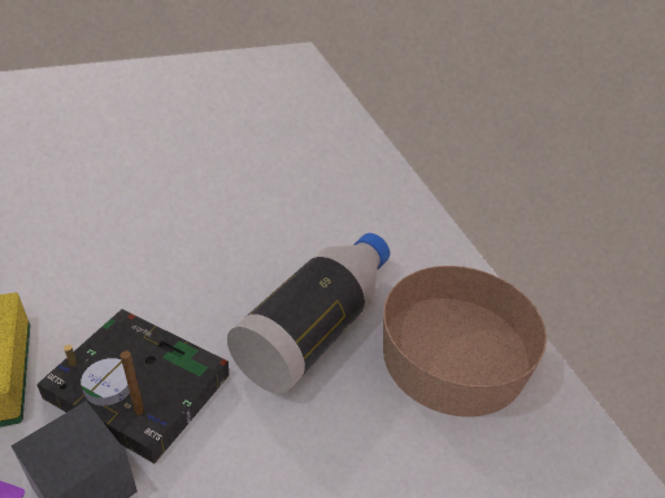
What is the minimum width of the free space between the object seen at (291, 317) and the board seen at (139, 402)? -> ~0.6 cm
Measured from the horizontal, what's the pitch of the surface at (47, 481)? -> ~0 deg
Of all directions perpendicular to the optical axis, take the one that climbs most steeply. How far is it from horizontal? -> ~49 deg
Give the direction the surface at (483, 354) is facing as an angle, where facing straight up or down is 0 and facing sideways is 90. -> ~0 deg
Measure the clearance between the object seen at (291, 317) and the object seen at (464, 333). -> ~1.4 cm
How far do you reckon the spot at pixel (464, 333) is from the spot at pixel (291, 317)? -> ~14.9 cm
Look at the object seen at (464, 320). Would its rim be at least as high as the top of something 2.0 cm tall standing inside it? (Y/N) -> Y
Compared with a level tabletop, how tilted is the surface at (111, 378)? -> ~0 deg
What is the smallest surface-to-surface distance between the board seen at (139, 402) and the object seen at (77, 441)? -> ~0.6 cm
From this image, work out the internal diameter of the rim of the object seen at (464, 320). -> ~11.7 cm
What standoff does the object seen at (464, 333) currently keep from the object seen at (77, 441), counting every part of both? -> ~18.8 cm
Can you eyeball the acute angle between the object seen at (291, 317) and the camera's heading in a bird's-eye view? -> ~32 deg
